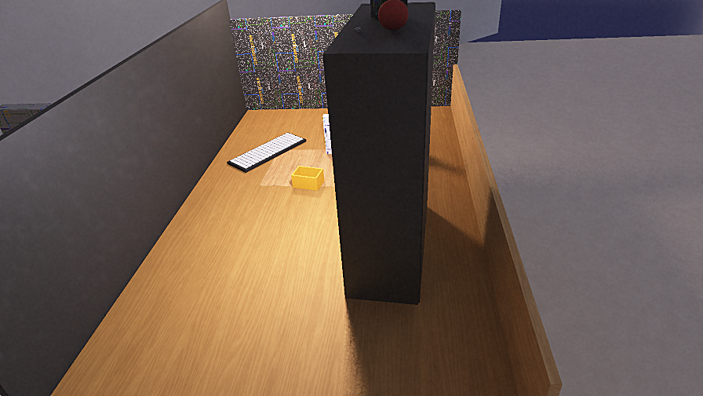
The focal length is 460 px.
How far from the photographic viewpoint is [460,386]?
3.471 feet

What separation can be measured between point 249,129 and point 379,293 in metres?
1.340

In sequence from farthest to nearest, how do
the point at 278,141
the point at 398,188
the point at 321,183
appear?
the point at 278,141 → the point at 321,183 → the point at 398,188

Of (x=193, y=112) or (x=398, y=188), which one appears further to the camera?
(x=193, y=112)

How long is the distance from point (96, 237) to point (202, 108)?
0.849 meters

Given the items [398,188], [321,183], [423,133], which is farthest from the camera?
[321,183]

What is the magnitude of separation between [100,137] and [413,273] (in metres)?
0.948

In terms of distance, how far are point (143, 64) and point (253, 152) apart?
0.649m

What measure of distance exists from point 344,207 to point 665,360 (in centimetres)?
166.7

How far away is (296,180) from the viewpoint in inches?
70.68

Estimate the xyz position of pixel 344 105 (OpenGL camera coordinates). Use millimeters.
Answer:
(-16, 197, -981)

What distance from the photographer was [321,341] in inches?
46.72

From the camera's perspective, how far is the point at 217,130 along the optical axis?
6.967 feet

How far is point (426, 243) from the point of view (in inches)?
58.56

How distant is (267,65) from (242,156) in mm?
608

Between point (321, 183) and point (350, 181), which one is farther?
point (321, 183)

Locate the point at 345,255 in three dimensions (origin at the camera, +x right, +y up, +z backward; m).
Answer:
(-0.016, -0.153, -1.219)

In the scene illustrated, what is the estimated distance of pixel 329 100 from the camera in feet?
3.216

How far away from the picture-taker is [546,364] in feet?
2.763

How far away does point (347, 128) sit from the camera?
3.312 ft

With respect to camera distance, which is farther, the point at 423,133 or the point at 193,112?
the point at 193,112

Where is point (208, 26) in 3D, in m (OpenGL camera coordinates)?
(-0.630, 0.754, -2.018)

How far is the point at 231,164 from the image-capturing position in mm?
1989
